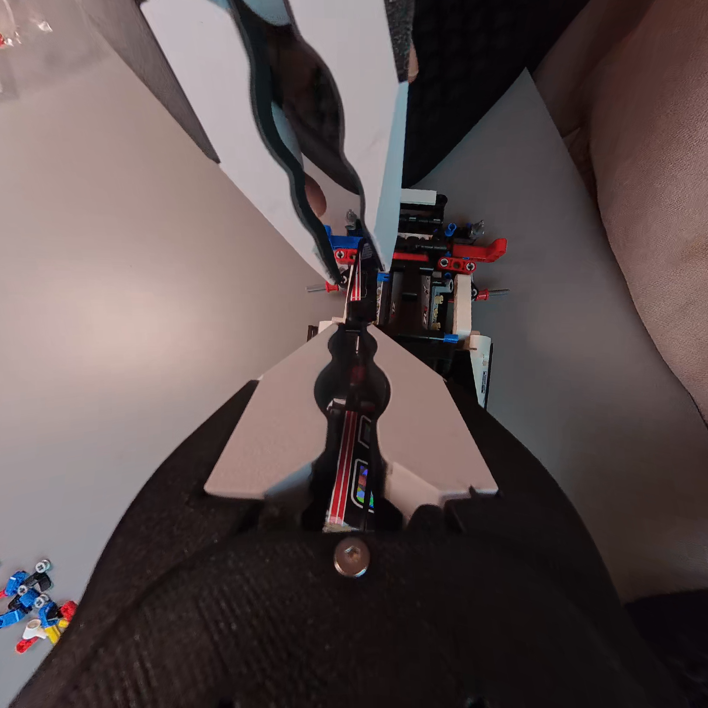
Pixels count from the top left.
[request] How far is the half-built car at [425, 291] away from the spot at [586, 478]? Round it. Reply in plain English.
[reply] About 17 cm apart.
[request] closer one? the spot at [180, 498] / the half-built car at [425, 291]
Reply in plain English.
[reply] Looks like the spot at [180, 498].
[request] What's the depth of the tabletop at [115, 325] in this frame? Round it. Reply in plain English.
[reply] It's roughly 22 cm from the lens.
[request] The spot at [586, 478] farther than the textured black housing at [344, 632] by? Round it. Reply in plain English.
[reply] 16 cm more distance.
